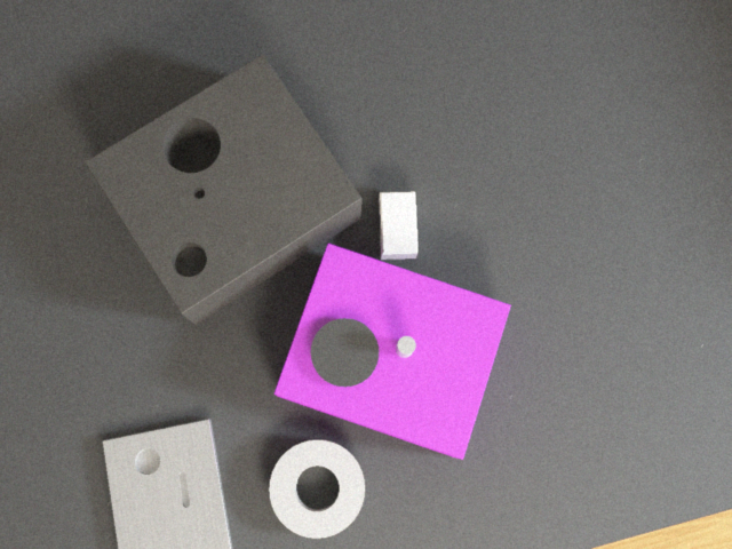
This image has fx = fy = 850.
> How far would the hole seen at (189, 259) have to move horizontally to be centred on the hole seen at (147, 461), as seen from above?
14.3 cm
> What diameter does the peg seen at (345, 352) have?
4.8 cm
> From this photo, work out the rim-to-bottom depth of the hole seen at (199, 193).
0.7 cm
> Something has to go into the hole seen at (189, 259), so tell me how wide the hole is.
2.5 cm
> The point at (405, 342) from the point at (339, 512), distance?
13.5 cm
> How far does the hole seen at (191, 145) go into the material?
4.0 cm
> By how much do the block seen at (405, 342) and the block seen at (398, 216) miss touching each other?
1.1 cm
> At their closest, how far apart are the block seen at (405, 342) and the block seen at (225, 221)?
1.1 cm
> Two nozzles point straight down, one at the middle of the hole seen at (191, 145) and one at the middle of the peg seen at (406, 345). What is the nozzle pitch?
20.9 cm
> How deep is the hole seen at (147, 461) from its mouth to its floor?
0.6 cm
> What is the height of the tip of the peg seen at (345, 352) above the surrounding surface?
0.7 cm
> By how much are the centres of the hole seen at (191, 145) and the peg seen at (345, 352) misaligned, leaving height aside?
18.4 cm
